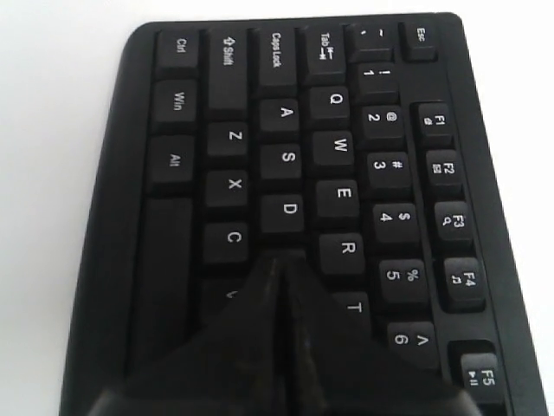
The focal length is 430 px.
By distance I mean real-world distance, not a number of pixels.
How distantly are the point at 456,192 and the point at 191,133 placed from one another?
0.095 m

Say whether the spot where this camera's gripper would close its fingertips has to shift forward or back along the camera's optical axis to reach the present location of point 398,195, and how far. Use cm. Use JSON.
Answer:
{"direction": "forward", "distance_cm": 2.6}

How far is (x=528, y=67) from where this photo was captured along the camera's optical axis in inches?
7.04

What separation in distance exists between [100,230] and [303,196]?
69mm

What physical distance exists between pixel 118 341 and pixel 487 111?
15.9cm

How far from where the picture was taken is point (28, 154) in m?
0.166

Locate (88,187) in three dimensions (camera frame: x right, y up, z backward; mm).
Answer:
(-70, 1, -161)

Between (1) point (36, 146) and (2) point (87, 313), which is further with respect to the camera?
(1) point (36, 146)

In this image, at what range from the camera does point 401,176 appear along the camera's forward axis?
147 millimetres

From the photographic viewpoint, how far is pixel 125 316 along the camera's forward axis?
0.133 metres

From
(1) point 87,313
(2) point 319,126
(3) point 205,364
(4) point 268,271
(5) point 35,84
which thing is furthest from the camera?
(5) point 35,84

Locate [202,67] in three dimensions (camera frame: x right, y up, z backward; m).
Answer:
(-0.028, 0.047, -0.165)

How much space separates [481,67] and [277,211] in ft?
0.357

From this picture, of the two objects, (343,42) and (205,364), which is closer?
(205,364)

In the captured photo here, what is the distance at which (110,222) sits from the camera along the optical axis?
14.5 cm

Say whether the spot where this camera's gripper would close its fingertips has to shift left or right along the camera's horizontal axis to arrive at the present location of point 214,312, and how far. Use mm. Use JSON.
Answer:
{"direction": "left", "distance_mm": 20}

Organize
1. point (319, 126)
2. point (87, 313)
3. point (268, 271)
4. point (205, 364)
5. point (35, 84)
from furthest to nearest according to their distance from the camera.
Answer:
point (35, 84)
point (319, 126)
point (87, 313)
point (268, 271)
point (205, 364)

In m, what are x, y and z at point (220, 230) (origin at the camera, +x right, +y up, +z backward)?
(-0.018, -0.013, -0.140)

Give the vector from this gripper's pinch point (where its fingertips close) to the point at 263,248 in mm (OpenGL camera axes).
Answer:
(-6, 15, -19)

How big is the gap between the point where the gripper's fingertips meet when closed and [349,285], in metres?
0.026

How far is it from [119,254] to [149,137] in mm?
44

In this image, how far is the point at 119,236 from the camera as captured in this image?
14.3cm

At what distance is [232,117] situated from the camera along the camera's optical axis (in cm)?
15.7

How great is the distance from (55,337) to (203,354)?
0.100m

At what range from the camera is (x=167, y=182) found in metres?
0.147

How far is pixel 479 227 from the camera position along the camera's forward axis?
14.3 cm
